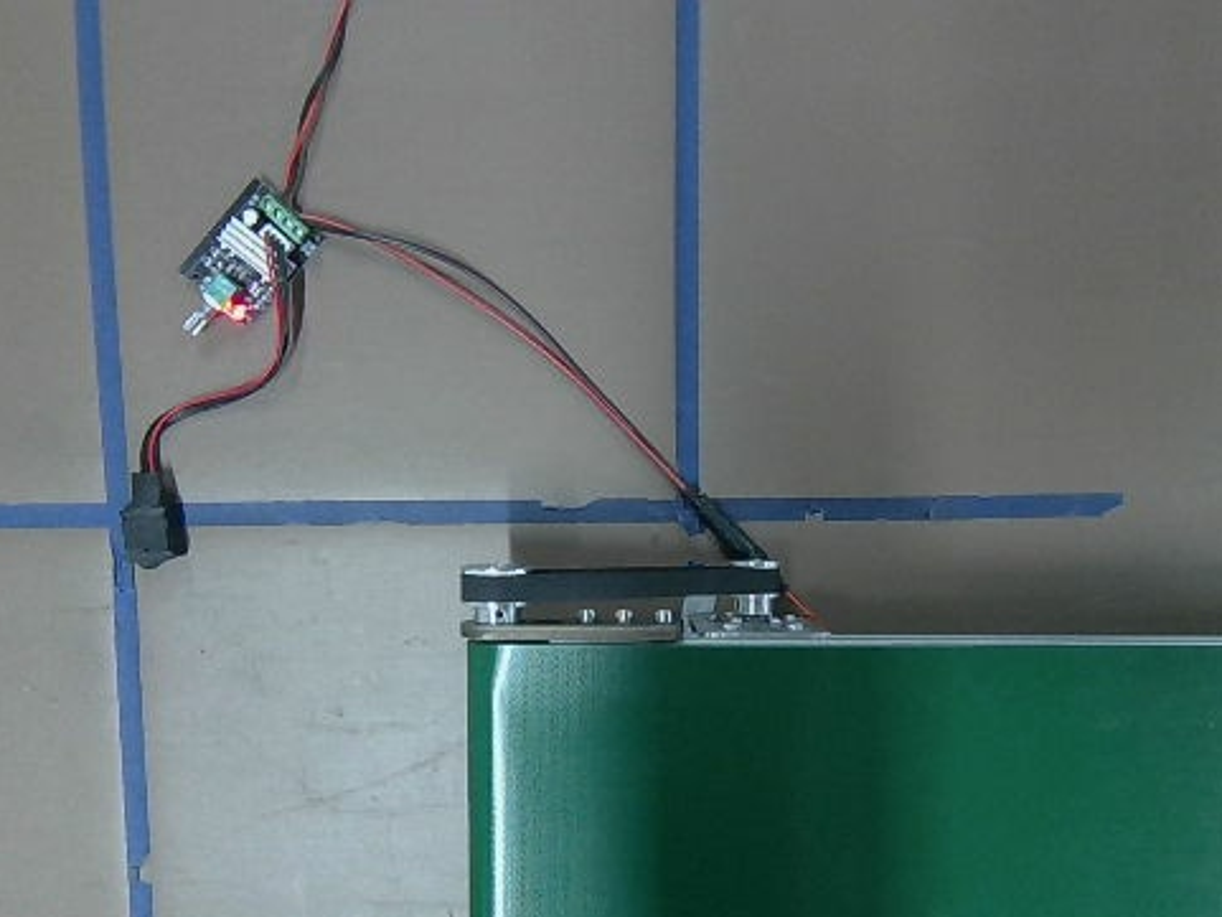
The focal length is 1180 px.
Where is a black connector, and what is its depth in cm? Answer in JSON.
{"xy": [156, 522], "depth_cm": 47.8}
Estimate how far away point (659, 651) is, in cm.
43.0
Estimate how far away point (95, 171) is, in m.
0.475
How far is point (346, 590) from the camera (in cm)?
49.8
